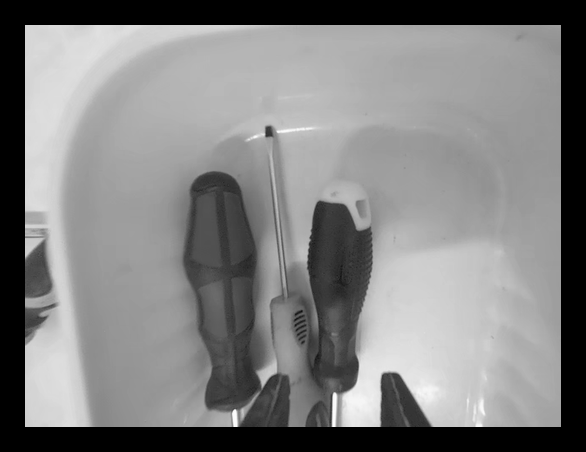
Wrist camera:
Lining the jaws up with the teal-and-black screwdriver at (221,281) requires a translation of 2 in to the left and 1 in up.
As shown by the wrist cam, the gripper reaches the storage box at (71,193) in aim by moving up.
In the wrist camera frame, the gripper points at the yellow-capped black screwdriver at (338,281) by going up.
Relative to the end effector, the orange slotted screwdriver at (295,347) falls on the left.
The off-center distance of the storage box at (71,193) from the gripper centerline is 3 in to the left.
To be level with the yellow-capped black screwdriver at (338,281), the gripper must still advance 1 in.
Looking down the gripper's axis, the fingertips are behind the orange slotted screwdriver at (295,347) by 1 in.
